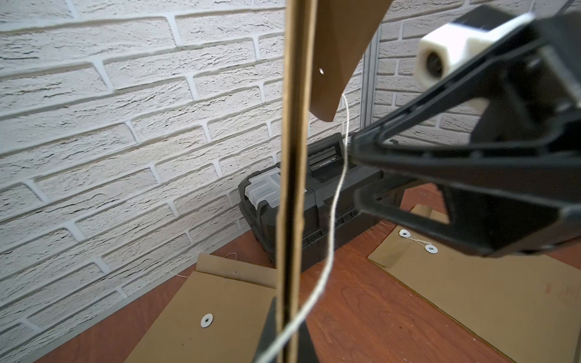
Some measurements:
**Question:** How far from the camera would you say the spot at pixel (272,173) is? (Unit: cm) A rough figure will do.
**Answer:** ~48 cm

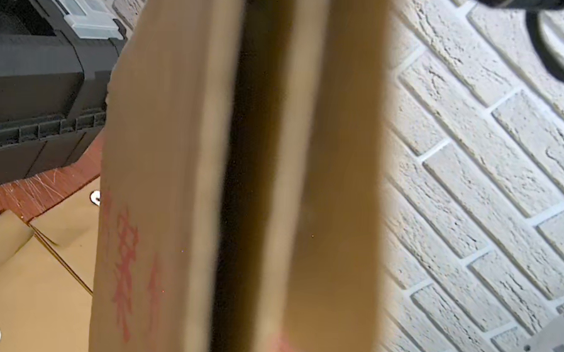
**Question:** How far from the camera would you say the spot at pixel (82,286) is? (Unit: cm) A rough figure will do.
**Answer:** ~43 cm

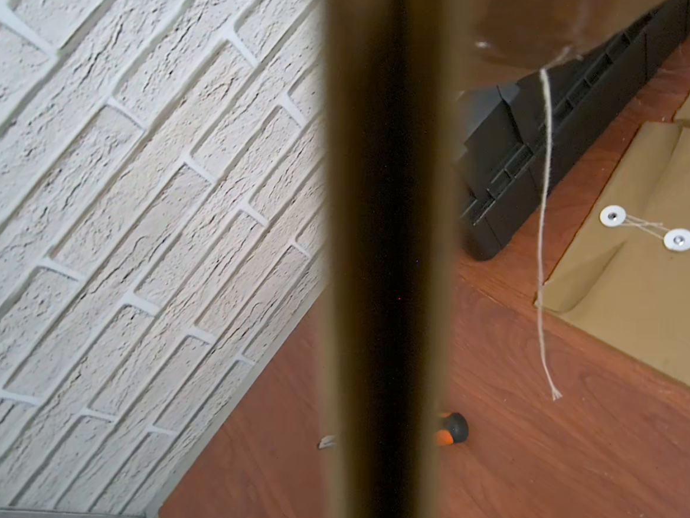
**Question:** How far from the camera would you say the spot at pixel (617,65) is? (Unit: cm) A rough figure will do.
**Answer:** ~38 cm

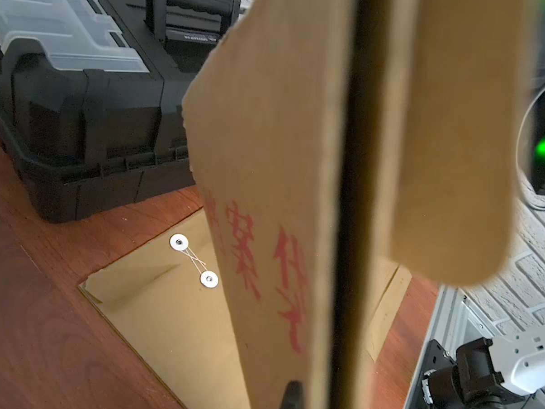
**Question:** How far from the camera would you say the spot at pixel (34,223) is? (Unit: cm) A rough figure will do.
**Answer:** ~37 cm

